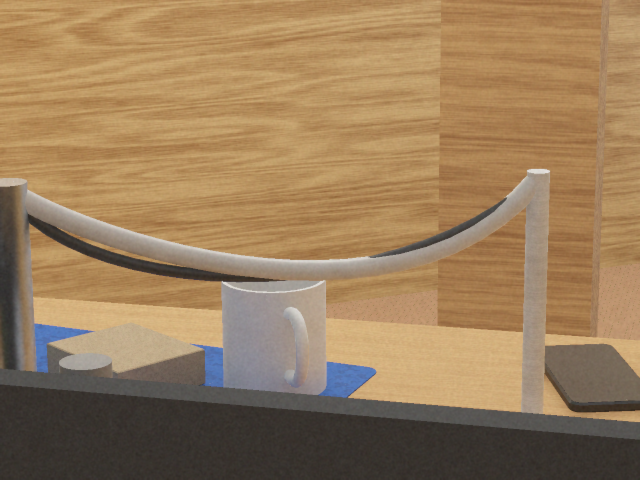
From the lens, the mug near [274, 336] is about 1.3 m away.
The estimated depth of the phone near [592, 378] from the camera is 1.3 m.
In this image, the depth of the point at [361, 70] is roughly 4.1 m.
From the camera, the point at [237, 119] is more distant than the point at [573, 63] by 1.2 m.
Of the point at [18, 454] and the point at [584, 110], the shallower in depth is the point at [18, 454].
